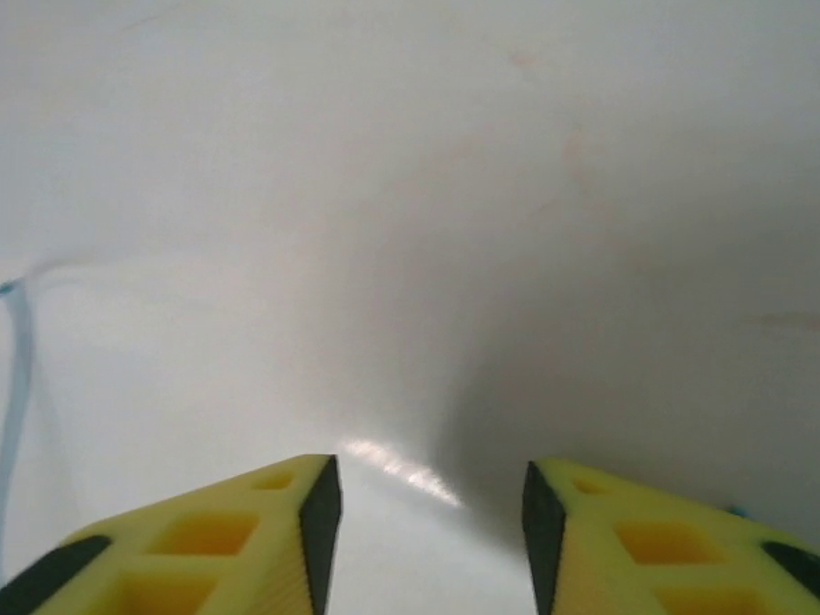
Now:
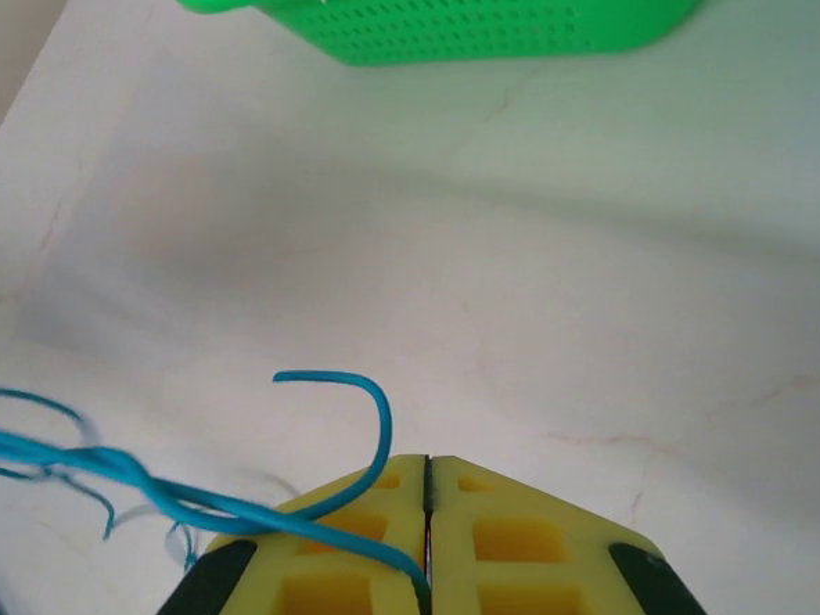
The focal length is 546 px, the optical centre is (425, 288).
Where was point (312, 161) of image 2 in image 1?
out of view
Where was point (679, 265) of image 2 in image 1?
out of view
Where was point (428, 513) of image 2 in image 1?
on the gripper
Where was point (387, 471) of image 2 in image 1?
on the gripper
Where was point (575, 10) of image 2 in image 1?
out of view
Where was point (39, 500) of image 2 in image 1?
out of view
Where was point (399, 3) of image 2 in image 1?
out of view
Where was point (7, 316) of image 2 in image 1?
out of view
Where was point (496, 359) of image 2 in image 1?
[617, 168]
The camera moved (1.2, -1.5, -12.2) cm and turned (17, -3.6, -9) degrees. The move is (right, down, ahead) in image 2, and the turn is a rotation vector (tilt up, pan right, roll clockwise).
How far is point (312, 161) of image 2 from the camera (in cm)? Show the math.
In image 1: out of view, so can't triangulate
Estimated depth ≈ 30.4 cm
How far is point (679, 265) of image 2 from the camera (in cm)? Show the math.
In image 1: out of view, so can't triangulate
Estimated depth ≈ 19.5 cm
